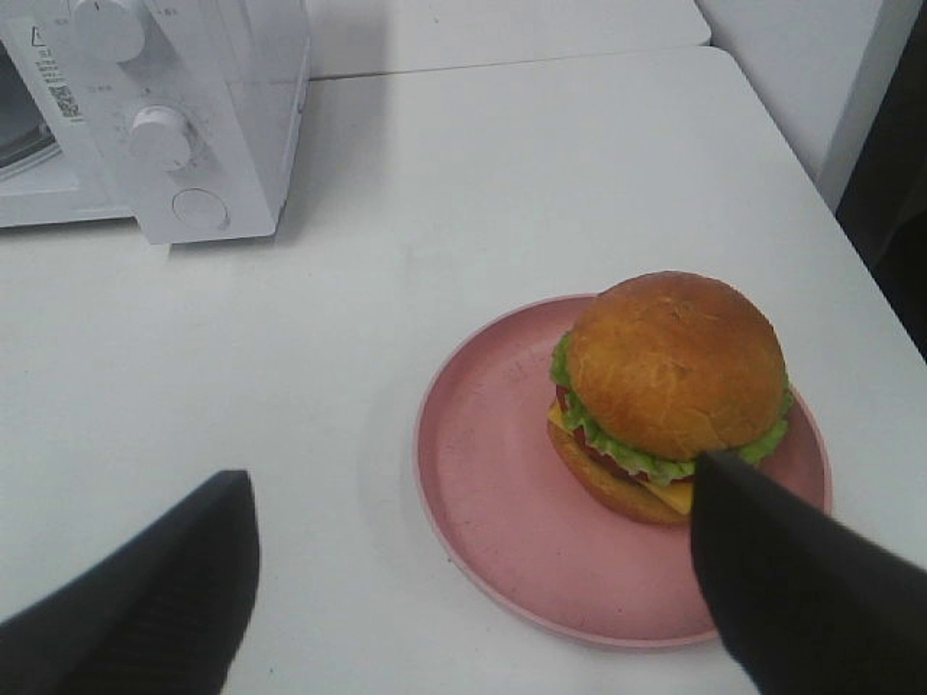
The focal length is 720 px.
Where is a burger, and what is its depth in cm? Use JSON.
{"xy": [668, 372], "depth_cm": 32.1}
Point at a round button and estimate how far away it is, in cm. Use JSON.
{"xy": [110, 28], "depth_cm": 39.2}
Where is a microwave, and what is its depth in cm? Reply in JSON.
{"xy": [152, 112], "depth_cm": 44.0}
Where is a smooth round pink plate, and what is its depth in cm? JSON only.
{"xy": [600, 578], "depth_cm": 35.3}
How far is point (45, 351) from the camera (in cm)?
48.8
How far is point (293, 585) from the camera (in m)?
0.368
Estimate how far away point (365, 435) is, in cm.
42.5
